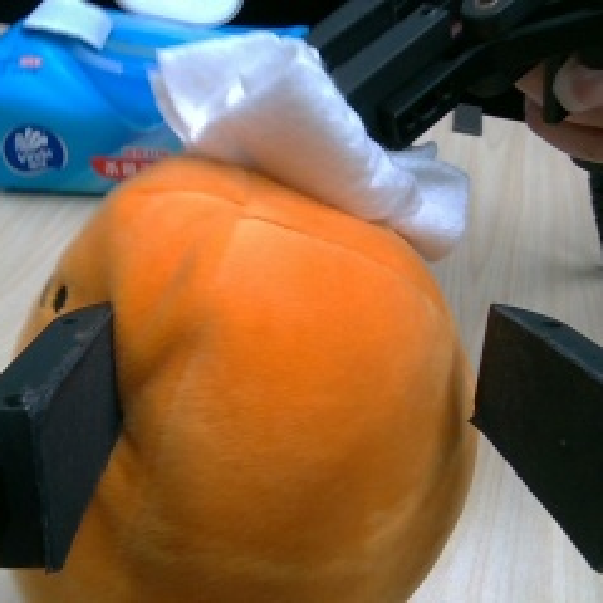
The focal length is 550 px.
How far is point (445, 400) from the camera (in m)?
0.092
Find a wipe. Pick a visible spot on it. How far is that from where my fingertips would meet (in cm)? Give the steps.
Where the fingertips would meet: at (300, 337), depth ≈ 11.4 cm
Wipe: at (260, 114), depth ≈ 10.2 cm
Forward = object depth - fingertip depth = 10.2 - 11.4 = -1.2 cm
Right of the fingertips ≈ -0.8 cm
Down from the fingertips ≈ -4.2 cm
Straight-line distance = √(forward² + right² + down²) = √((-1.2)² + (-0.8)² + (-4.2)²) = 4.4 cm
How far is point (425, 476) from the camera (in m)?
0.105
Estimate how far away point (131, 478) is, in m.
0.083
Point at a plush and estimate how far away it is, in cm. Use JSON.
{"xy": [282, 493], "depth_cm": 9.2}
